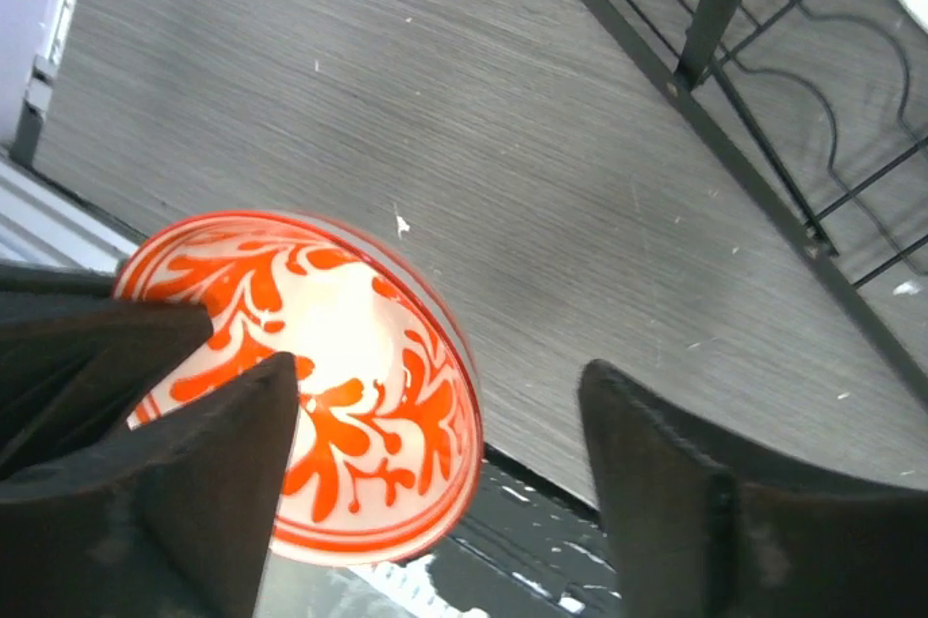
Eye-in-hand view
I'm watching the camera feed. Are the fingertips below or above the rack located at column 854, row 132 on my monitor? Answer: Below
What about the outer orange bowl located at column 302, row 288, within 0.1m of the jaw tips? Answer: Yes
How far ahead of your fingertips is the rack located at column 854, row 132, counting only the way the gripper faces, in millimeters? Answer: 170mm
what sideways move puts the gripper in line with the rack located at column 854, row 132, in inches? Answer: Right 8.2in
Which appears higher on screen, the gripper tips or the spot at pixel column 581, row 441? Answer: The gripper tips
